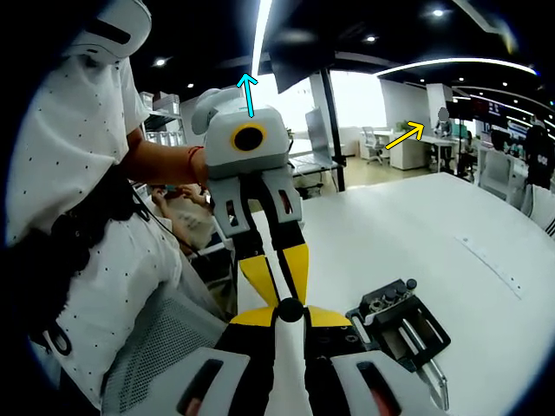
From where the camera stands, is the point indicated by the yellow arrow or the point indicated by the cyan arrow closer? The point indicated by the cyan arrow.
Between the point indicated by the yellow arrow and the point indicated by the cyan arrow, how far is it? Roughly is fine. Roughly 17 ft.
